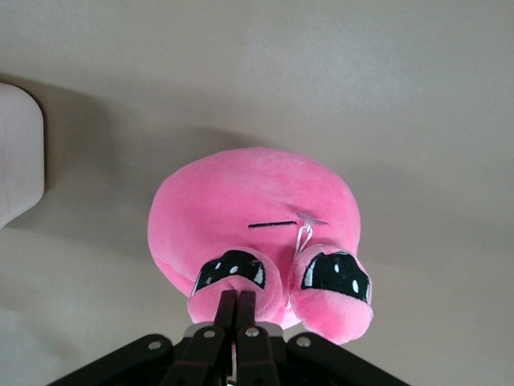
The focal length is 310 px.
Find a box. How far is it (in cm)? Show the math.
Pixel: (16, 153)
Endpoints: (22, 90), (22, 213)
Size in the image = 213 − 90 = 123 px
True size ≈ 17.8 cm
Depth = focal length × true size ÷ size in the image = 310 × 17.8 ÷ 123 = 44.9 cm
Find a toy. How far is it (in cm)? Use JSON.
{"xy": [250, 201], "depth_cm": 21.8}
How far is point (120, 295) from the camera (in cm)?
58.8
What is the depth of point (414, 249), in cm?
53.2
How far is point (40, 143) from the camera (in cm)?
46.6
